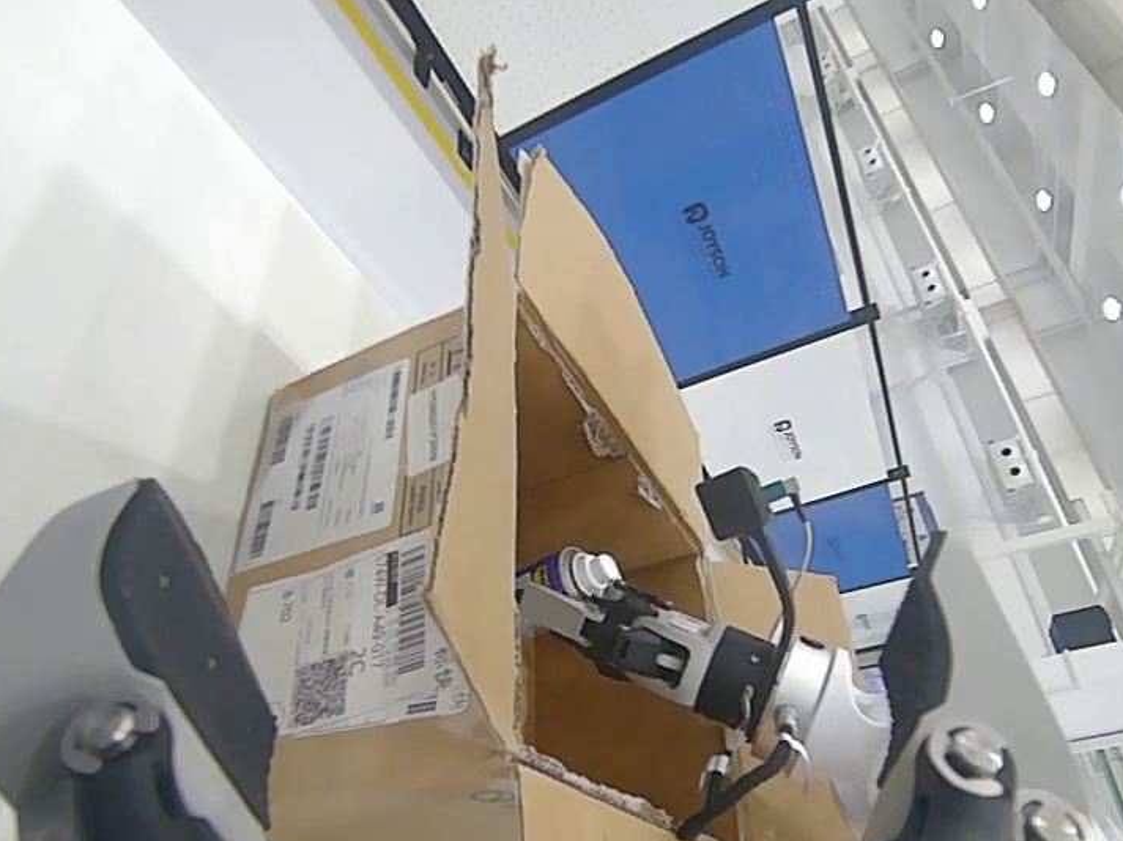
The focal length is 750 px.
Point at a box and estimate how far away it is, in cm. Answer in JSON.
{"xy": [533, 394], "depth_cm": 44.1}
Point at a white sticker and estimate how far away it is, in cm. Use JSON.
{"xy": [344, 648], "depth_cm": 30.6}
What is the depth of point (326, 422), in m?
0.39
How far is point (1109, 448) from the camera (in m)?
6.39
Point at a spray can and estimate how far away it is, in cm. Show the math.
Position in the image: (575, 572)
Endpoints: (535, 563), (619, 582)
Size in pixels = sqrt((619 - 535)**2 + (582 - 563)**2) = 86 px
True size ~ 5.6 cm
Depth = focal length * true size / size in pixels = 750 * 5.6 / 86 = 48.8 cm
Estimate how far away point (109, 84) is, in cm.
37.5
